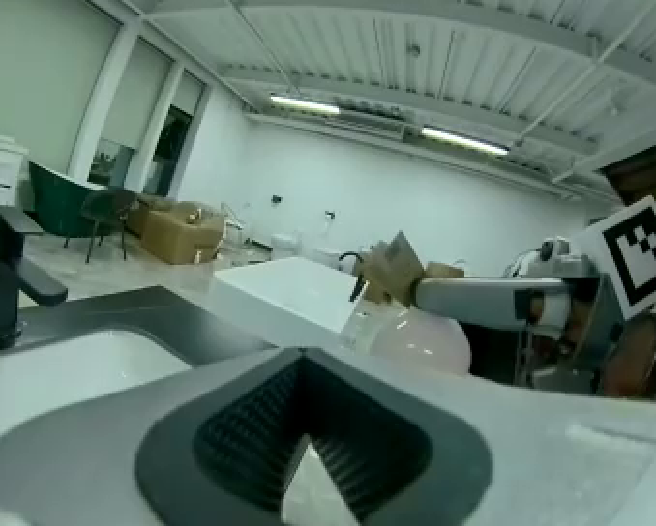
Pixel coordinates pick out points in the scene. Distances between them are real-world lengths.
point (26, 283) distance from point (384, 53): 3.4 m
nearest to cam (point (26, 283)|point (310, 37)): Point (26, 283)
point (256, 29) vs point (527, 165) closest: Point (256, 29)
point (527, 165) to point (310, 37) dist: 4.0 m
